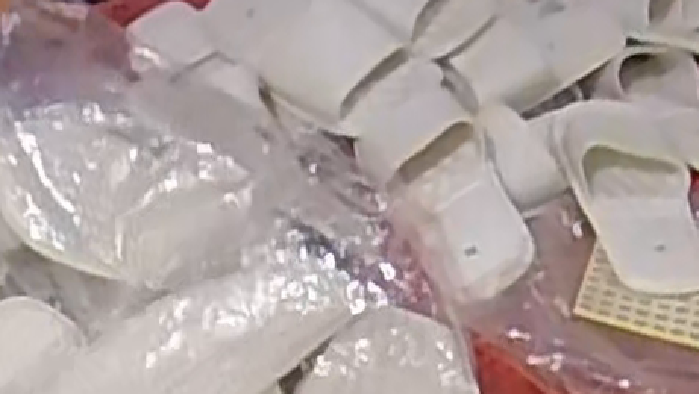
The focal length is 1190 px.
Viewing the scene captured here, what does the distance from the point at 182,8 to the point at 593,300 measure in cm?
58.0

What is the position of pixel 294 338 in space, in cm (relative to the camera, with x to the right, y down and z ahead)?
(-3.4, 9.0, 75.1)

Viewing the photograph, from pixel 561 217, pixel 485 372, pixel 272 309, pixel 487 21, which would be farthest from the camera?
pixel 487 21

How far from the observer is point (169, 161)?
894mm

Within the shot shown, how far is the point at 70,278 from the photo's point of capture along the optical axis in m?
0.844

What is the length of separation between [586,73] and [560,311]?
0.326 meters

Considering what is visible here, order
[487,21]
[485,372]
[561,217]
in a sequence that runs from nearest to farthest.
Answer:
[485,372] < [561,217] < [487,21]

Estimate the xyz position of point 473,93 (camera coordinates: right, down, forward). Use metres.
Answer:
(0.111, -0.093, 1.068)

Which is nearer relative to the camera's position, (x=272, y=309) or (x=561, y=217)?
(x=272, y=309)

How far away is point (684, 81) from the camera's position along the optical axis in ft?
3.711

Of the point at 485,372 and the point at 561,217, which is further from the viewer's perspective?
the point at 561,217

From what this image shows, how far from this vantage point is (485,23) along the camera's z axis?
108.6 cm

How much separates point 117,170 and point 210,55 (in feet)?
0.827

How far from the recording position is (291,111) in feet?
3.530

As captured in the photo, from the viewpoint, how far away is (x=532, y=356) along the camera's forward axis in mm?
810

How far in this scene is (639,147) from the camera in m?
1.051

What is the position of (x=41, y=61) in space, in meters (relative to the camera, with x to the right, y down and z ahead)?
(-0.277, -0.122, 1.090)

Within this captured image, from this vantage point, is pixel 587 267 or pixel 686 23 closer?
pixel 587 267

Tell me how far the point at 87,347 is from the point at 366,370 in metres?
0.175

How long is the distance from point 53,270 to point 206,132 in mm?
179

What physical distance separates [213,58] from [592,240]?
37.5 centimetres

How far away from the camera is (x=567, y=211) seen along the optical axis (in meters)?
0.977

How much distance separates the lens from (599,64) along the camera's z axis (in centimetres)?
111.2
